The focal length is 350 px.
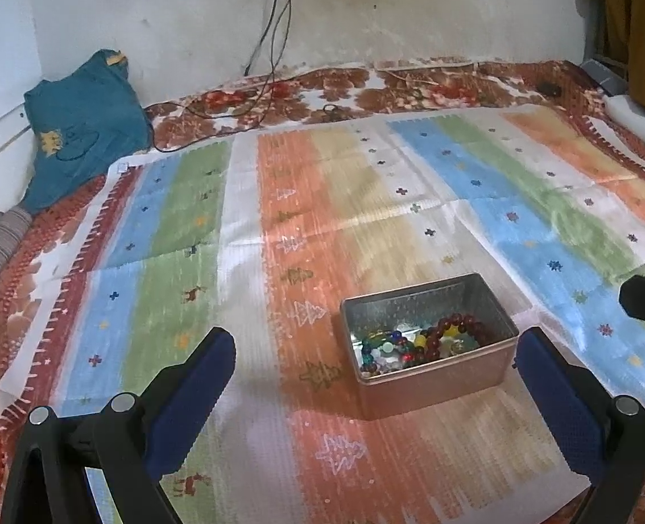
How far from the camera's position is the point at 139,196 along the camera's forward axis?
25.48 inches

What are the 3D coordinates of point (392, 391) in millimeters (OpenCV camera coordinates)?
(52, 104, 260)

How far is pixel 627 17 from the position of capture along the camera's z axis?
0.61 meters

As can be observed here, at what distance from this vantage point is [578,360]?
27.9cm

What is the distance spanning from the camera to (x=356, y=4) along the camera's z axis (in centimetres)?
87.9

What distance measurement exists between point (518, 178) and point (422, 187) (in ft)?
0.65

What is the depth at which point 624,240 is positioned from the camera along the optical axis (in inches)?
15.73

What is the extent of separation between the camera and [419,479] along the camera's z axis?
9.11 inches

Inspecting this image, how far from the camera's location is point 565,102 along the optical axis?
2.762 ft

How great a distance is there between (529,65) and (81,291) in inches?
57.44

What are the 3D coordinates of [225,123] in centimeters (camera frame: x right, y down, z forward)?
(-27.4, -36.8, 87.5)

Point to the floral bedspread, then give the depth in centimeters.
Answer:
(426, 87), 92.2 centimeters

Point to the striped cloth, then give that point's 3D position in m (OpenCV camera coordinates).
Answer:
[313,213], at (-0.015, -0.074, 0.532)

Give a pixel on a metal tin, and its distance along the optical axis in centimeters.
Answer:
(449, 380), 26.4 centimeters

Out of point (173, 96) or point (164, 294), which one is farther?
point (173, 96)

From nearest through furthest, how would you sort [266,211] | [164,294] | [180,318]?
[180,318]
[164,294]
[266,211]

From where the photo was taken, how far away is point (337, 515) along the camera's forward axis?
217mm

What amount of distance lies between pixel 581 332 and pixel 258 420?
1.149ft

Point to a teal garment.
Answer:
(79, 133)

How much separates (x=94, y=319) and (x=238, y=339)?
0.23 metres

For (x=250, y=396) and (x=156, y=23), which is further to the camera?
(x=156, y=23)

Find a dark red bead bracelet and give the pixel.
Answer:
[453,329]
